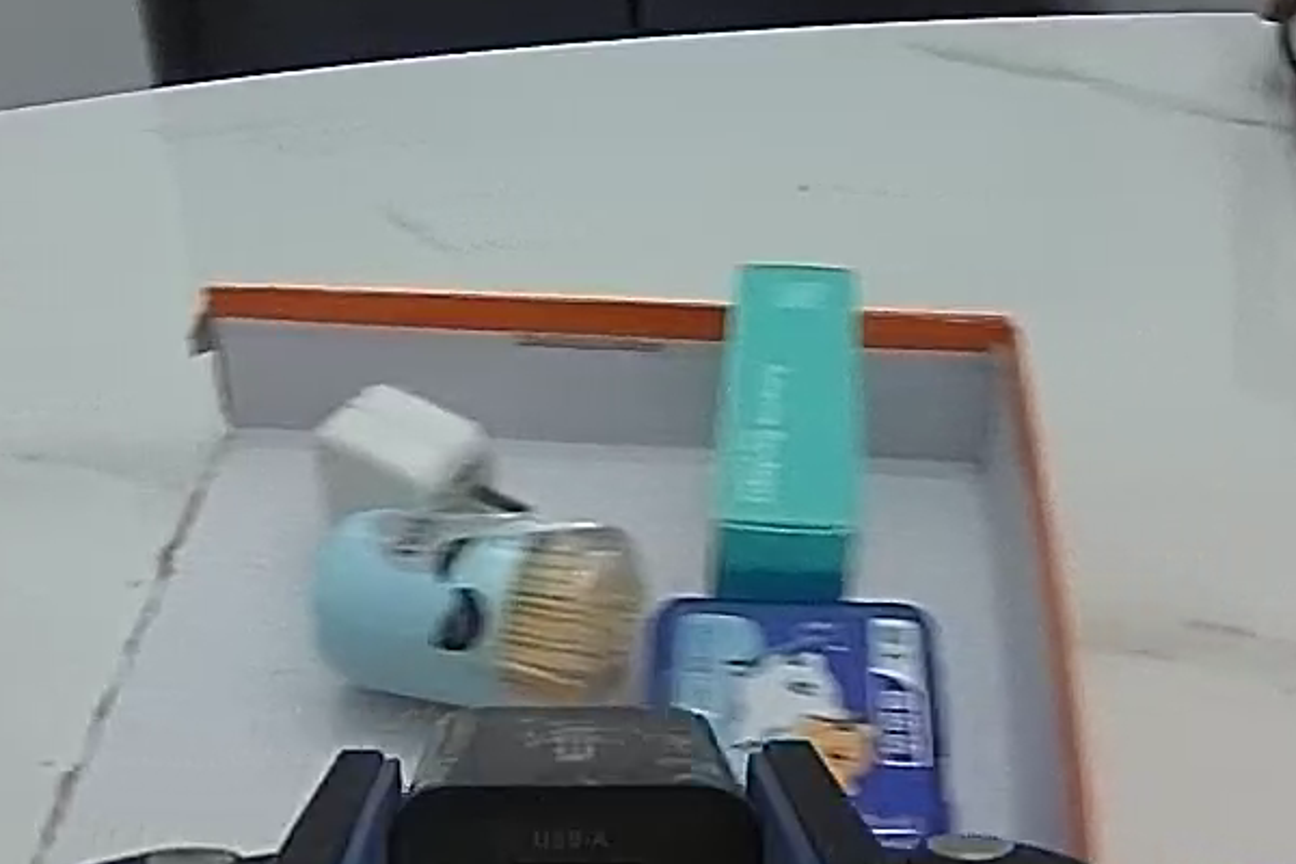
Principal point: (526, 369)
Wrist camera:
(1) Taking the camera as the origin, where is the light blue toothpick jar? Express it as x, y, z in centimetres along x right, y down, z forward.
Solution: (-1.9, 4.5, 35.8)
